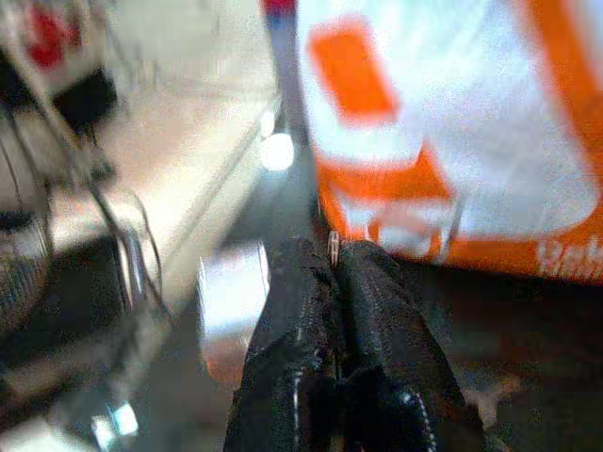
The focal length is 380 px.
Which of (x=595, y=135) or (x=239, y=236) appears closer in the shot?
(x=595, y=135)

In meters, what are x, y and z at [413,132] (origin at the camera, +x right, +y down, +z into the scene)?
(0.068, -0.054, 0.227)

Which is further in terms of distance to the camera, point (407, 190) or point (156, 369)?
point (156, 369)

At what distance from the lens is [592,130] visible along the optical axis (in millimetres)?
181

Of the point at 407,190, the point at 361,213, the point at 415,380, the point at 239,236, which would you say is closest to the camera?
the point at 415,380

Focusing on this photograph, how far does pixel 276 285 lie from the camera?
0.074 meters

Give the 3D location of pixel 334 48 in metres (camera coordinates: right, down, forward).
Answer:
(0.021, -0.107, 0.231)

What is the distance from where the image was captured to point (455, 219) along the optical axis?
0.848ft

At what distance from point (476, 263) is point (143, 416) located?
11.01 inches

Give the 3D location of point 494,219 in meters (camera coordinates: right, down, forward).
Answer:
(0.126, -0.002, 0.245)

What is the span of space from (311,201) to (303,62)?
6.21 inches

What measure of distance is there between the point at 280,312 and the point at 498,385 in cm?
25.2

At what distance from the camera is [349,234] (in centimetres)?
33.9

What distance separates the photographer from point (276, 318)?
0.066 meters

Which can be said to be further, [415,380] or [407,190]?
[407,190]

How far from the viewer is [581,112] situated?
17.8cm

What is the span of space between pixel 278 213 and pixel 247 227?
0.035 meters

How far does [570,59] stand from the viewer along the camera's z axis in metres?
0.166

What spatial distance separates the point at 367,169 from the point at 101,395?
0.909ft

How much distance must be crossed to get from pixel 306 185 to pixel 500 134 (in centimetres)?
23.4

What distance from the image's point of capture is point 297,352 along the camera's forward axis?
5.9 centimetres

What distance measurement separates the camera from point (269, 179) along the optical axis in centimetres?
43.1

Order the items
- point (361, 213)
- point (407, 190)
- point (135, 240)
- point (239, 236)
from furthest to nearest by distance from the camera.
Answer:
1. point (135, 240)
2. point (239, 236)
3. point (361, 213)
4. point (407, 190)
